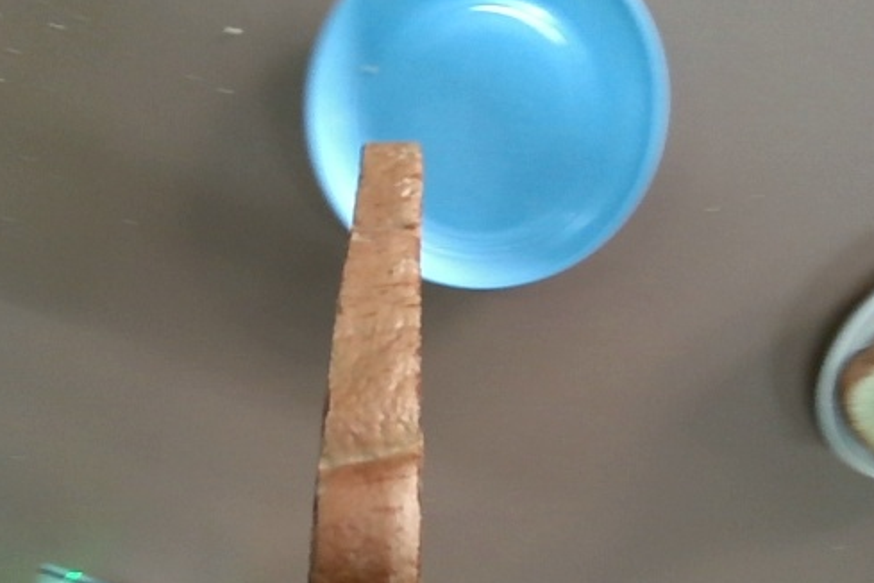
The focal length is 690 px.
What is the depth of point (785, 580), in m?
0.59
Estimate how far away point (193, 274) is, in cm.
47.2
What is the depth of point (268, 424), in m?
0.54
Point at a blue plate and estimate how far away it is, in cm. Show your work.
Position in the image: (501, 54)
Opposite edges: (306, 113), (667, 113)
Size in pixels = 667 - 306 = 361 px
Actual size ≈ 19.9 cm
Depth = focal length × actual size / size in pixels = 690 × 19.9 / 361 = 38.0 cm
